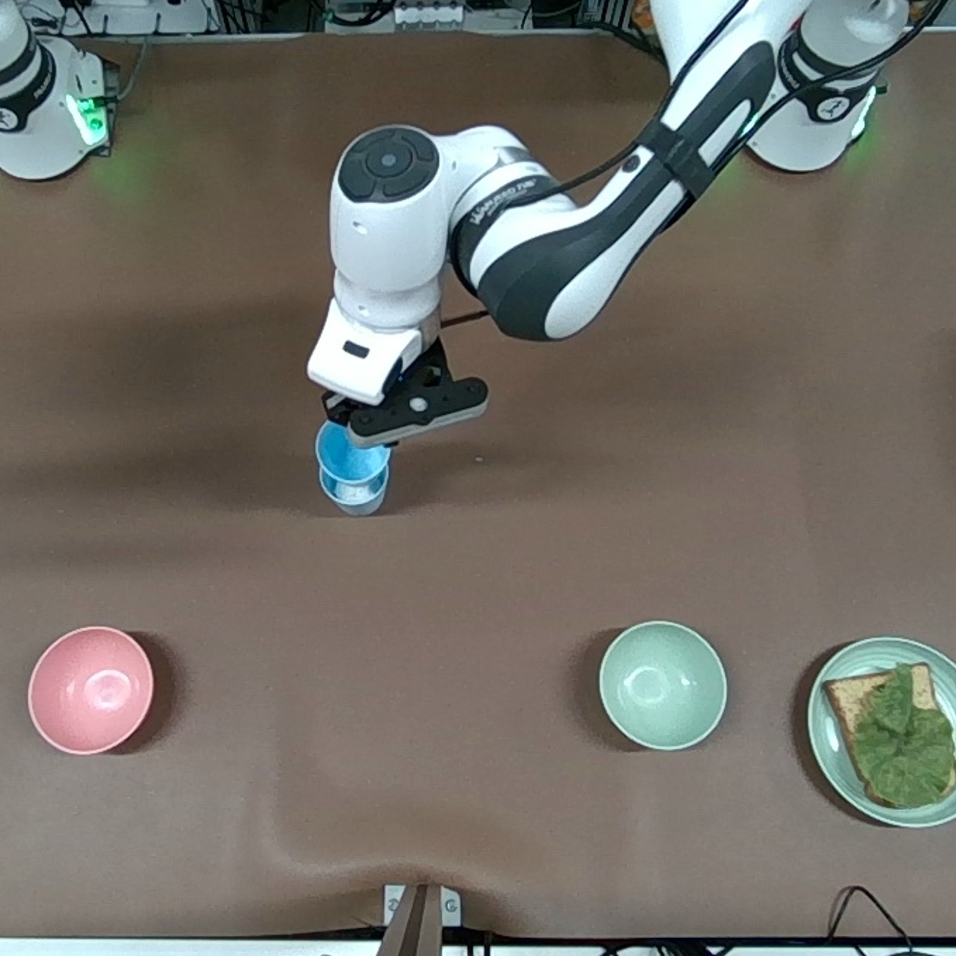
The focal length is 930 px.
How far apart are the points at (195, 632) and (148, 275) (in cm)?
48.2
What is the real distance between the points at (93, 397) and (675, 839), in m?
0.850
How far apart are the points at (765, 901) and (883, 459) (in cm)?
52.4
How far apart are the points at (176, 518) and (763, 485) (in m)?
0.700
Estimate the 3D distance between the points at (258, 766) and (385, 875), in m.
0.177
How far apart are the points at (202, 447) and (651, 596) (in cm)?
56.4
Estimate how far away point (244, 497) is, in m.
1.113
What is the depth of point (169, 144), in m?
1.294
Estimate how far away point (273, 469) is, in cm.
112.9
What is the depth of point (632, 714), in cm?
100.5
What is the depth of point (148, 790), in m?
1.006
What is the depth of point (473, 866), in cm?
95.0
